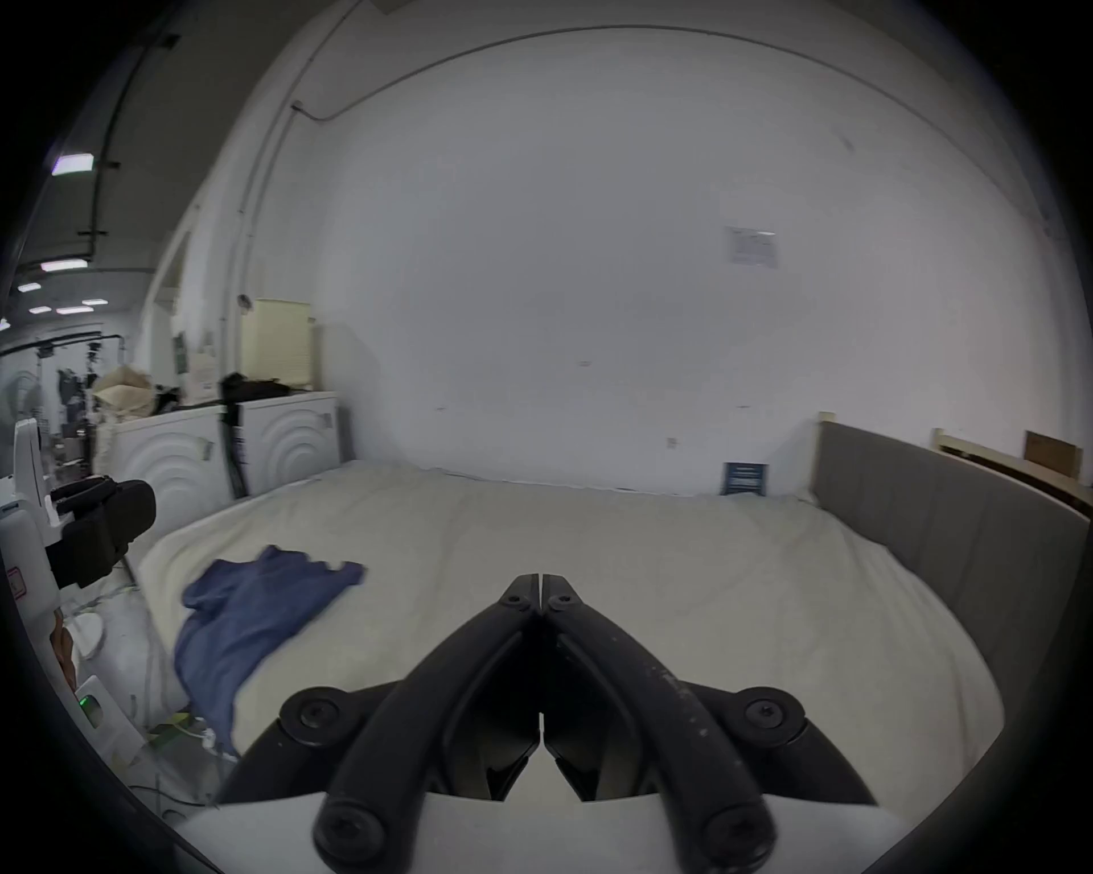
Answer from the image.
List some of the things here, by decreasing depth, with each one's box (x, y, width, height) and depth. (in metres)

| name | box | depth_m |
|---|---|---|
| white washing machine | [236, 392, 104, 104] | 1.109 |
| dark blue book | [720, 463, 47, 33] | 1.098 |

